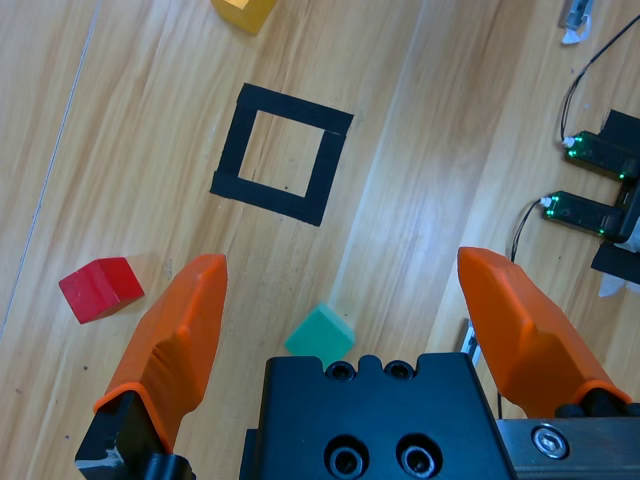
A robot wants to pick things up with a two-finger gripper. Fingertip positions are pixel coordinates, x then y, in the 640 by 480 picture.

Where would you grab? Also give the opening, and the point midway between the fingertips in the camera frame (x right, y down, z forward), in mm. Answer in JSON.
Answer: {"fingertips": [[95, 253], [127, 322]], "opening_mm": 68, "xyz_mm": [-185, 40, 347]}

